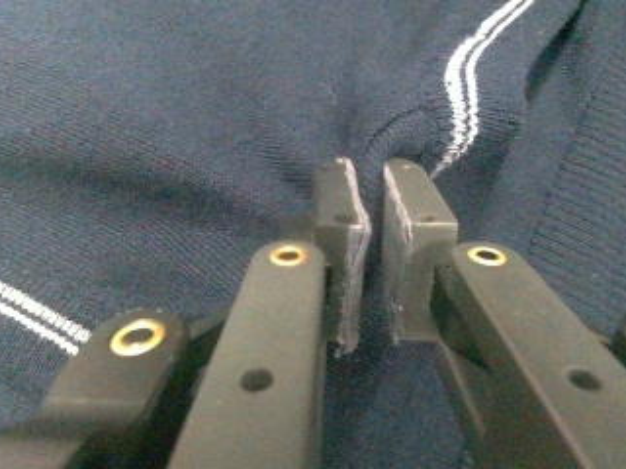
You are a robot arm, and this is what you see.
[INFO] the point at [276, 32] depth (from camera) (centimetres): 16.9
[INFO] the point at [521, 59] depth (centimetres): 12.0
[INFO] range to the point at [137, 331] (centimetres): 6.6
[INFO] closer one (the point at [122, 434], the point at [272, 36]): point at [122, 434]
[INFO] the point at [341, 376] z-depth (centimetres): 11.3
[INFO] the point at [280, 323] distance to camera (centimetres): 6.4
